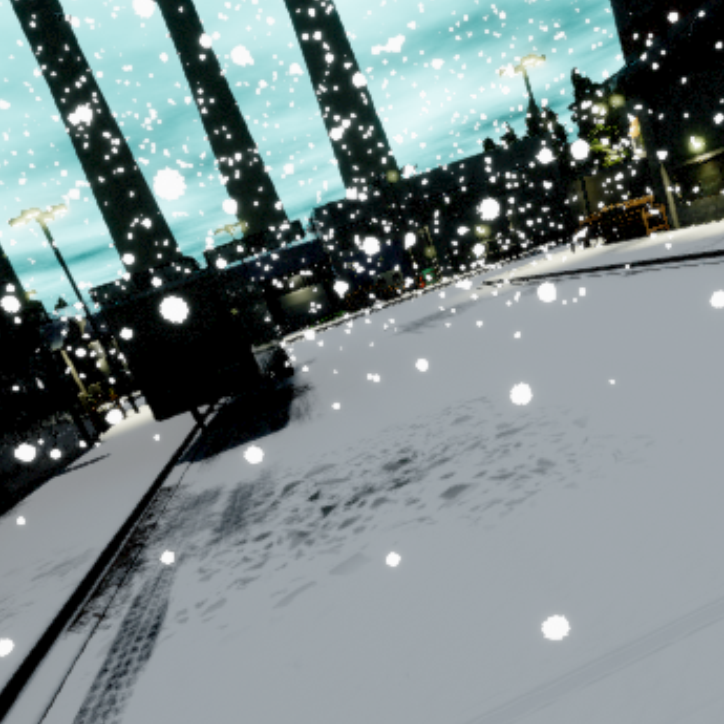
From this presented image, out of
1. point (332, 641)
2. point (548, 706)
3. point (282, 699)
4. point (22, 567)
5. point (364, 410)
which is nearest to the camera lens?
point (548, 706)

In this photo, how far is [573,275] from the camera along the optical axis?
2699cm

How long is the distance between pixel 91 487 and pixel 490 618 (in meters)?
14.2

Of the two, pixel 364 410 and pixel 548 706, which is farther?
pixel 364 410

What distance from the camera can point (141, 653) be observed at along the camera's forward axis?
6.74m

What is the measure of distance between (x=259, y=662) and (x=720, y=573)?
3767mm

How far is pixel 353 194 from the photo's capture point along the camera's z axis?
32.2 ft

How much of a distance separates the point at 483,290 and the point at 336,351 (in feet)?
32.2

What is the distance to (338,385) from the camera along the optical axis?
2095cm

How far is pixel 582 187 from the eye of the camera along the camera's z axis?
42334 millimetres

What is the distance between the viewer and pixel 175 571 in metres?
8.92

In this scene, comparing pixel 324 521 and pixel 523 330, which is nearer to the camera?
pixel 324 521

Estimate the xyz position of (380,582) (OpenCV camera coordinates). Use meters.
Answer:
(0.19, 2.09, 6.16)

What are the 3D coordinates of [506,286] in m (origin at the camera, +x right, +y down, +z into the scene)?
(7.60, -3.78, 34.77)

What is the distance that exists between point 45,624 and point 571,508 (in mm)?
6007

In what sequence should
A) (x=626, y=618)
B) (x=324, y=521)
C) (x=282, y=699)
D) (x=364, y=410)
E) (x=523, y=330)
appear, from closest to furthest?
1. (x=626, y=618)
2. (x=282, y=699)
3. (x=324, y=521)
4. (x=364, y=410)
5. (x=523, y=330)

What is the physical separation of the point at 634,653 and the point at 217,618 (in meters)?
4.52

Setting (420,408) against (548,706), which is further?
(420,408)

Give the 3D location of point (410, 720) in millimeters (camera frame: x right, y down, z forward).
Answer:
(299, 2272, 3985)

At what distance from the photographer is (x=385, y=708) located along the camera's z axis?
4.22 meters

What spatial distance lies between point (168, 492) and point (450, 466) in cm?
721

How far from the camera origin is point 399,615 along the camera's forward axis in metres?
5.37

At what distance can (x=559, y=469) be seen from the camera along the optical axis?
7245mm
